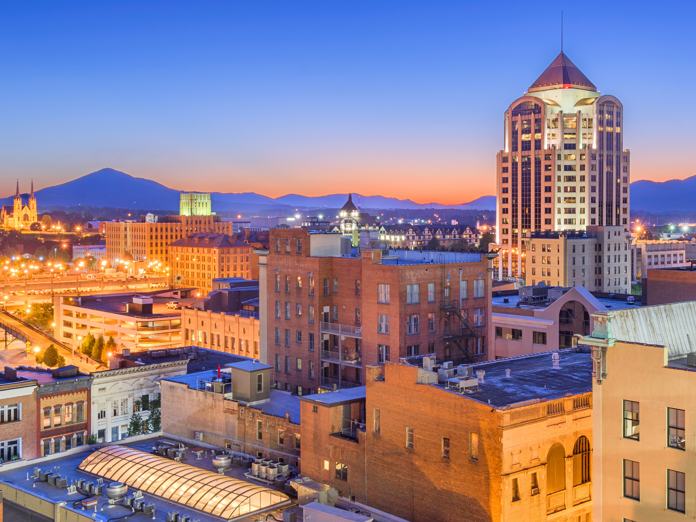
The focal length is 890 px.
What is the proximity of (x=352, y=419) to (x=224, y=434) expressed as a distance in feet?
54.6

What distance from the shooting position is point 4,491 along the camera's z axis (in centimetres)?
5383

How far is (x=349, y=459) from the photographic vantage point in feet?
163

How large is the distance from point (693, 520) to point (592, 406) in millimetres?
7472

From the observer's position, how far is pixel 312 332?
76.7 meters

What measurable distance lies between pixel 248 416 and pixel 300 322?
16.5 meters

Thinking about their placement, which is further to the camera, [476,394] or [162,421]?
[162,421]

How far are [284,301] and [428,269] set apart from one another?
15555mm

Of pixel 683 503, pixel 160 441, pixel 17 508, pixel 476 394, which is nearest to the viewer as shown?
pixel 683 503

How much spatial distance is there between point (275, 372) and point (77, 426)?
1677cm

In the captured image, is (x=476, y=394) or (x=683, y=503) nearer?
(x=683, y=503)

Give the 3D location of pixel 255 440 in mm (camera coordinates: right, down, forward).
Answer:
(-6223, 12275, 62089)

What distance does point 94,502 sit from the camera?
4956 centimetres

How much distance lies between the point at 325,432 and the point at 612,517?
775 inches

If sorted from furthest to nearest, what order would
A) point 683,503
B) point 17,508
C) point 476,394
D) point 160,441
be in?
point 160,441 → point 17,508 → point 476,394 → point 683,503

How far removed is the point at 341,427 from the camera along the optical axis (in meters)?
51.2

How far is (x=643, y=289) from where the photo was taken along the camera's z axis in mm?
76088

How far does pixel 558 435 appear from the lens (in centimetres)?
4189

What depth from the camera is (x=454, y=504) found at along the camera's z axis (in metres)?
43.1

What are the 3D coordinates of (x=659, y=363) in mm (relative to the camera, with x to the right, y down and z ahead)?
(12095, 4008, 33441)

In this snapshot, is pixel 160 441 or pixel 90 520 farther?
pixel 160 441

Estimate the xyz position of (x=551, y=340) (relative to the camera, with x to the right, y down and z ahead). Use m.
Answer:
(17.35, 6.86, 74.64)

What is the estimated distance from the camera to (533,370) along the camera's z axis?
49.4 m
